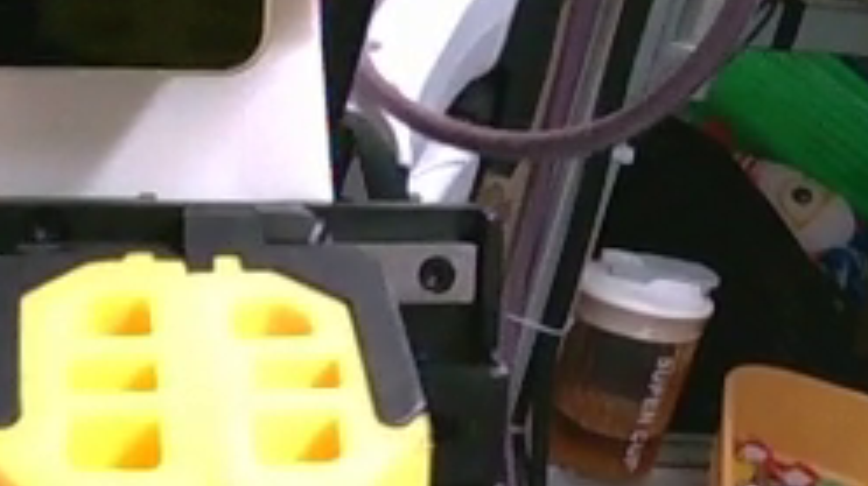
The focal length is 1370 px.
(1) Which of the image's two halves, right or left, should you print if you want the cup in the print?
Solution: right
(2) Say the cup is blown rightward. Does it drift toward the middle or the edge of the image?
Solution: the edge
